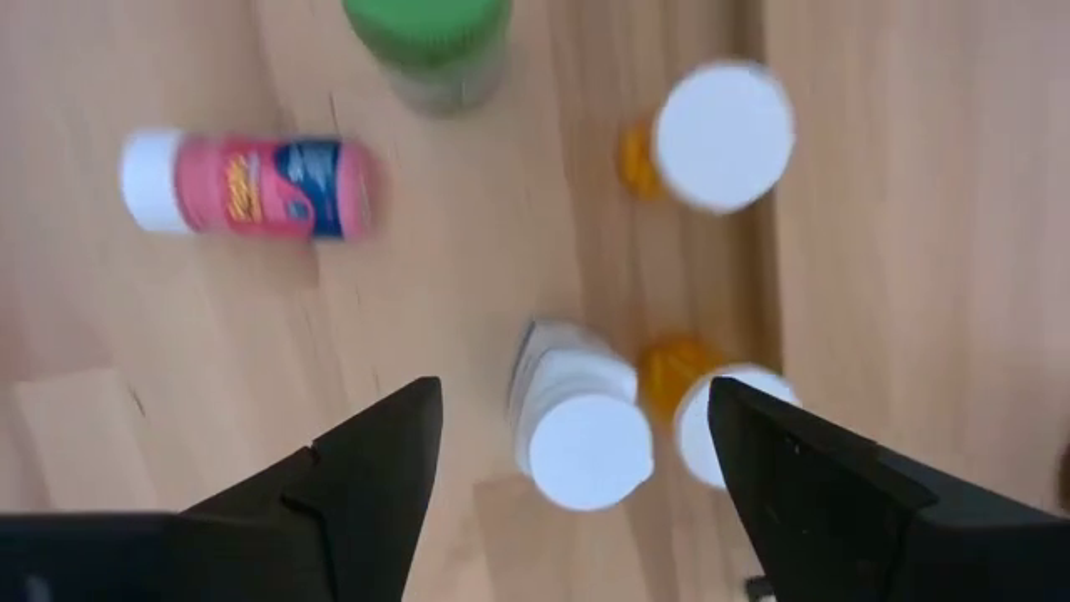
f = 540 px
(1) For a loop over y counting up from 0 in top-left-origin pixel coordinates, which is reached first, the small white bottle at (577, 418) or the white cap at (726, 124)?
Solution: the white cap
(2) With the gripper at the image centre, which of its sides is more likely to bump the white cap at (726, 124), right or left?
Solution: right
